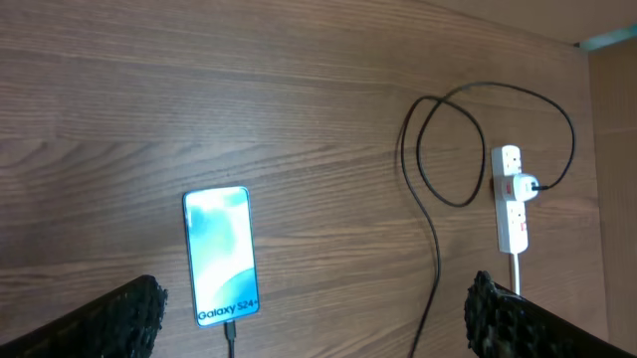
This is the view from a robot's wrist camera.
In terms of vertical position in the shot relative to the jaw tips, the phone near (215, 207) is further up.
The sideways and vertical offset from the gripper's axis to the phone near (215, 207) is 12.3 cm left and 12.6 cm down.
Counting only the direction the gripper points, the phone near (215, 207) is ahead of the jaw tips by 25.9 cm.
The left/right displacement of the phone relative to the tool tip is 12.3 cm left.
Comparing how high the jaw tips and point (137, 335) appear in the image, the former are higher.
